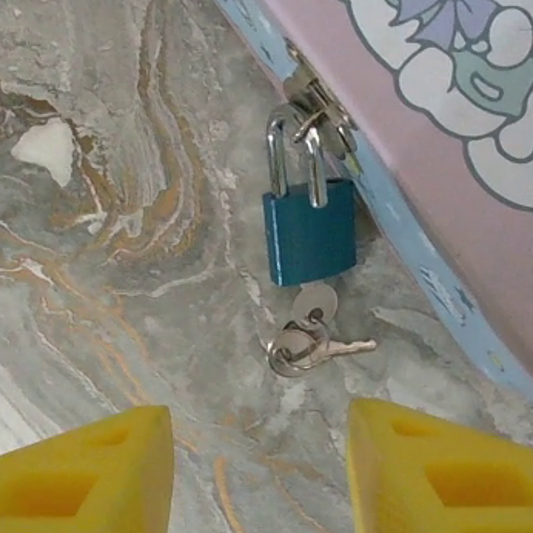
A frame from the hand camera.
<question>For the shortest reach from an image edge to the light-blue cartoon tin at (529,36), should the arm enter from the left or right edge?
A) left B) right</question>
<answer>B)</answer>
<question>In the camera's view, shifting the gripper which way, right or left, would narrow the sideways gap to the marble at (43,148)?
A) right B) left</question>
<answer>B)</answer>
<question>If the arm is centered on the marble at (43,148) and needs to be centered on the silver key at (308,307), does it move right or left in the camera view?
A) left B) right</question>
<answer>B)</answer>
